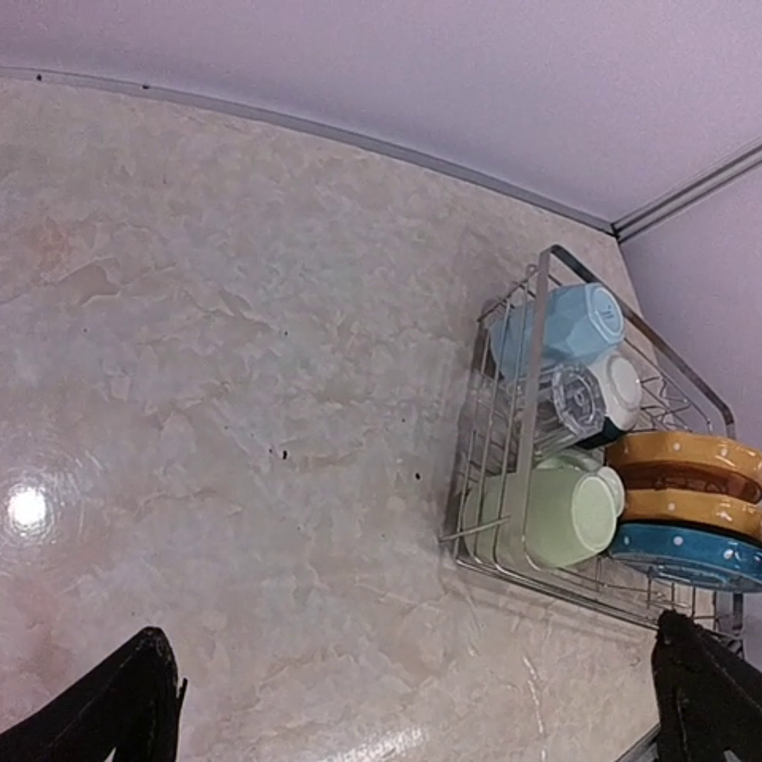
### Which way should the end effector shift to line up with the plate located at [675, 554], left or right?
right

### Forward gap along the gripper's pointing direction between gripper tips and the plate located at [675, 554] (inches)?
10.3

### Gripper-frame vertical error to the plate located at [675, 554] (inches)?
down by 9.4

